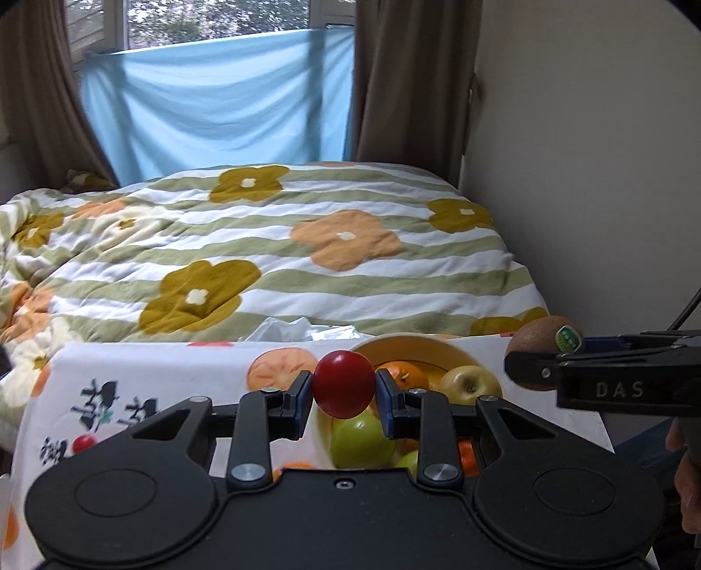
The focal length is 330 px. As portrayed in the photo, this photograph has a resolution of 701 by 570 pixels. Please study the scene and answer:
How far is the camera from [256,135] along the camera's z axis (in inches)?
52.03

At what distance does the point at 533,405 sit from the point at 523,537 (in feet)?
1.154

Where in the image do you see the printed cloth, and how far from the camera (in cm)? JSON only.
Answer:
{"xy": [131, 372], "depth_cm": 32.6}

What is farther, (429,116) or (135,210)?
(429,116)

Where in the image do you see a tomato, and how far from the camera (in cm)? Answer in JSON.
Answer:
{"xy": [344, 383], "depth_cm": 13.7}

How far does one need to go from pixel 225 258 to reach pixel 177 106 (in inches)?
38.76

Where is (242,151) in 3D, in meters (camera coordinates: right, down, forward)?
(-0.481, -0.719, 1.355)

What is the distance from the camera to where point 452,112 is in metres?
1.179

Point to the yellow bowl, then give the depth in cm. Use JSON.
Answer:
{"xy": [438, 346], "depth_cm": 34.7}

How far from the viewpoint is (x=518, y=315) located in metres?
0.656

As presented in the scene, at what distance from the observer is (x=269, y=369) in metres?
0.350

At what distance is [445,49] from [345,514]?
148.3 centimetres

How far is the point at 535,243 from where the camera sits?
0.937m

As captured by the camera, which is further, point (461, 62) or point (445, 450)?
point (461, 62)

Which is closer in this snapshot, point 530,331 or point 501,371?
point 530,331

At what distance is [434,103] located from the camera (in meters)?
1.170

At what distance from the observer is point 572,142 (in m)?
0.678

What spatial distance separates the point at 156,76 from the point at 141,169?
0.478 m

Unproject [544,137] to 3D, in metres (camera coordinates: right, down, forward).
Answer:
(0.628, -0.525, 0.784)

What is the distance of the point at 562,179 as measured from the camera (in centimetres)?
75.7
